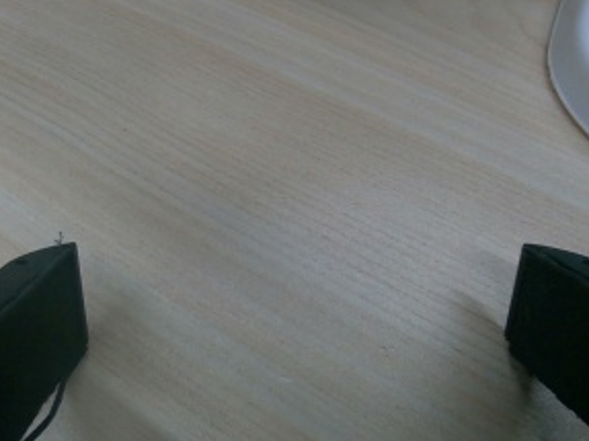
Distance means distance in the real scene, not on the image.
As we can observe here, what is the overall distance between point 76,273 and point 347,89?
3.59 inches

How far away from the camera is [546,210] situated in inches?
4.63

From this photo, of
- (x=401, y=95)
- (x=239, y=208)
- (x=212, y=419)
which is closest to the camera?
(x=212, y=419)

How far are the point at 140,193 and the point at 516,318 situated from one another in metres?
0.089

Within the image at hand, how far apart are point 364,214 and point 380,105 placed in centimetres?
3.7

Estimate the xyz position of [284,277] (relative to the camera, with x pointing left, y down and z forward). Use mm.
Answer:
(3, 13, 103)

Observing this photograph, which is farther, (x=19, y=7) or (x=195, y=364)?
(x=19, y=7)

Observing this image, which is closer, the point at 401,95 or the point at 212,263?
the point at 212,263

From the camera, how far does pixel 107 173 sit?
0.369 ft

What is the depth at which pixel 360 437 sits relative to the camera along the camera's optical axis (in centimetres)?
8.8

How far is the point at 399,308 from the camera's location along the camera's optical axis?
0.334ft

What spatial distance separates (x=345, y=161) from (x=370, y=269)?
3.1 cm

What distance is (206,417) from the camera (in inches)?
3.44

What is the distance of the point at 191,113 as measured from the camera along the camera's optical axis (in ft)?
0.406

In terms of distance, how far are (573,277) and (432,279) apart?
0.035 metres

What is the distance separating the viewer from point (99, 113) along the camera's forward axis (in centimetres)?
12.2

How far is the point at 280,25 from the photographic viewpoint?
0.144 meters

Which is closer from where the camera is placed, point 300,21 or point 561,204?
point 561,204

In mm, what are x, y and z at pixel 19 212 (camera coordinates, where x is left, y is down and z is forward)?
(68, -2, 105)

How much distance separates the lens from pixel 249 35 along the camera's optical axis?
5.53 inches

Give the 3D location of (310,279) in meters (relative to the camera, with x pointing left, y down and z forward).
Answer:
(-0.004, 0.014, 0.103)

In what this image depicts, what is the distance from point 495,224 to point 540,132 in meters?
0.035

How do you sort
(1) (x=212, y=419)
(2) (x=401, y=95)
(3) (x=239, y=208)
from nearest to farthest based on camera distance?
(1) (x=212, y=419) < (3) (x=239, y=208) < (2) (x=401, y=95)
